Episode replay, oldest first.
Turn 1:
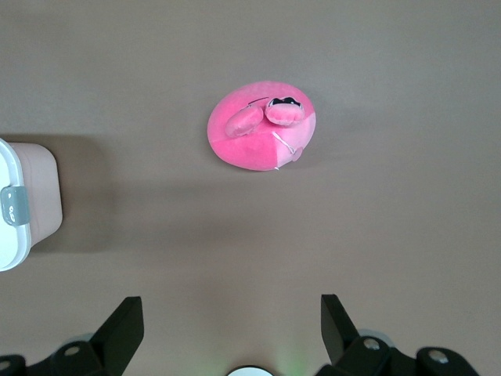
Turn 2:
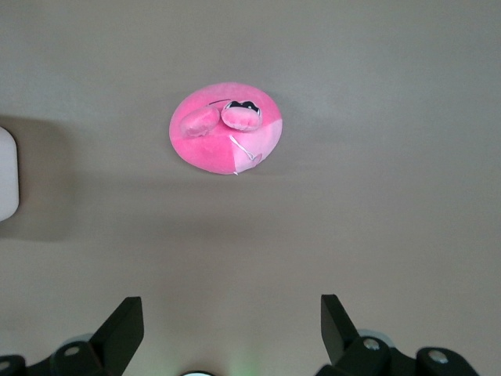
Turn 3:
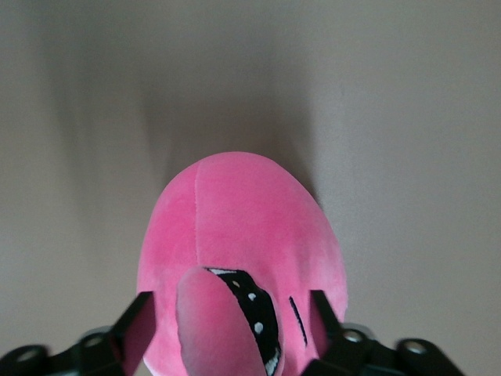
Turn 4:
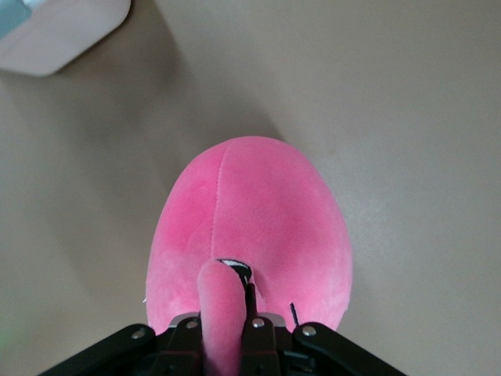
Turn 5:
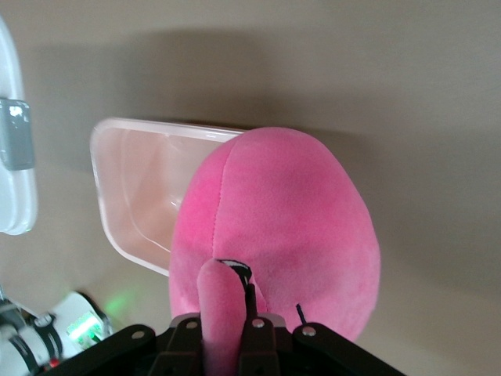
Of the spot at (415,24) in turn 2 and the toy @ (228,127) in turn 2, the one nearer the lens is the toy @ (228,127) in turn 2.
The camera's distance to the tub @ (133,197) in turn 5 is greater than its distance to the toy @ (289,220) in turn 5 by 379 millimetres.
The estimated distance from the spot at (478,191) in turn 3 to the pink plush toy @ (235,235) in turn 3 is 223 millimetres.
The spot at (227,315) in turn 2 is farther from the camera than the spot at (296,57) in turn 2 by 105 millimetres.
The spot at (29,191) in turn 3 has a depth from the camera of 301 millimetres.
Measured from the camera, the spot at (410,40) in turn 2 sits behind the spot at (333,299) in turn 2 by 401 millimetres.
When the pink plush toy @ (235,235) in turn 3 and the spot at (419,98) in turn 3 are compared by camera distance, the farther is the spot at (419,98) in turn 3.
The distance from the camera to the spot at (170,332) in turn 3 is 165 millimetres.
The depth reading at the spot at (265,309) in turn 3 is 147 millimetres.
